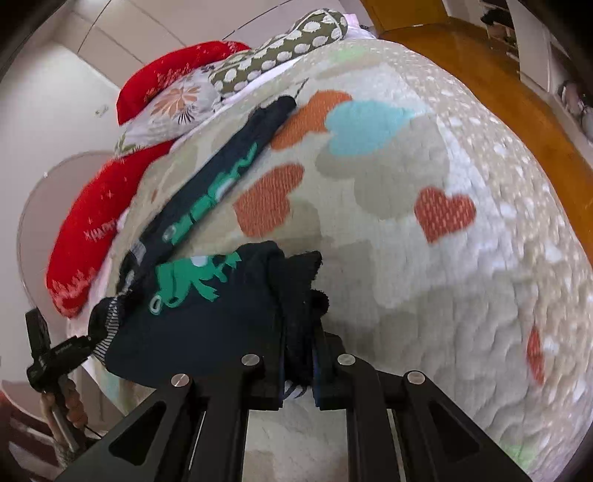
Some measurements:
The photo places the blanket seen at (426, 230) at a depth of 129 millimeters.
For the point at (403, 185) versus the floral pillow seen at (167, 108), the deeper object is the floral pillow seen at (167, 108).
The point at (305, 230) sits 182 millimeters from the camera.
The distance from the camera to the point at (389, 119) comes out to 176 millimeters.
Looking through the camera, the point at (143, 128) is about 550 millimeters away.
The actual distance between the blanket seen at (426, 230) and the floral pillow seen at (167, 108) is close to 793 millimeters.
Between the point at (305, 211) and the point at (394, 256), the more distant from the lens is the point at (305, 211).
